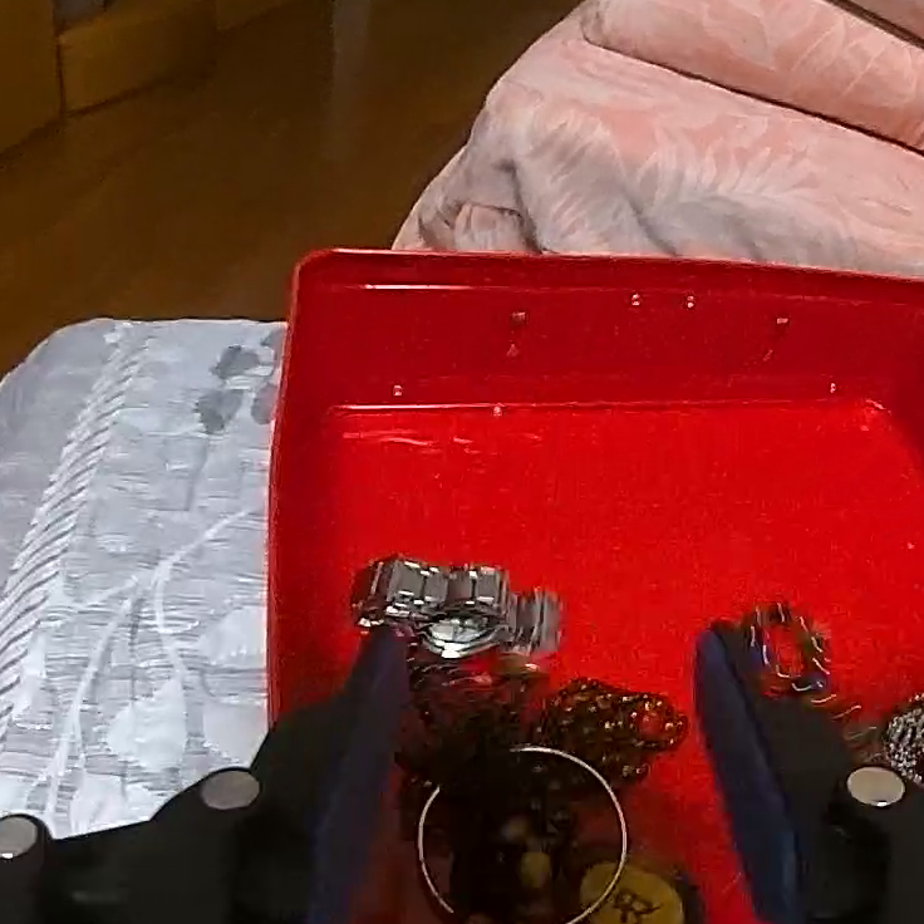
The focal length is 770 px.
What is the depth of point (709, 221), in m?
0.630
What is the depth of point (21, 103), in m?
1.183
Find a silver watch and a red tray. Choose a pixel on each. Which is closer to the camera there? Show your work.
Silver watch: at (456, 609), depth ~ 20.4 cm
Red tray: at (672, 445), depth ~ 28.7 cm
Depths: 20.4 < 28.7
Closer to the camera: silver watch
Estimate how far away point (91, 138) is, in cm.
135.5
